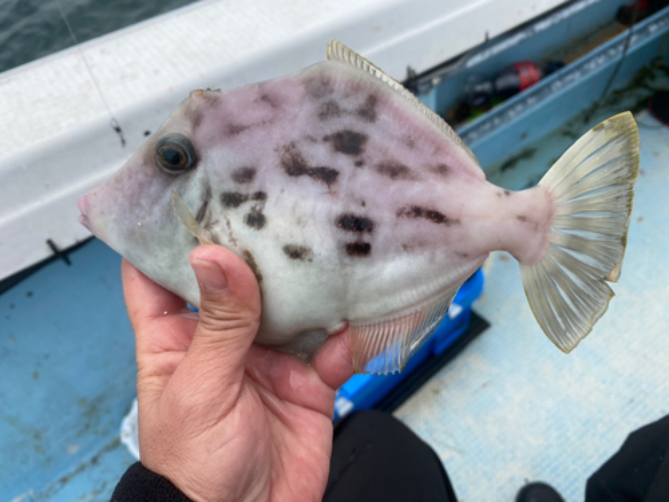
1. Let me know whether the fish exceeds 30 cm in width.
A) Yes B) No
B) No
2. Need the fish's length.
A) 23.5 cm B) 13.4 cm C) 7.7 cm
A) 23.5 cm
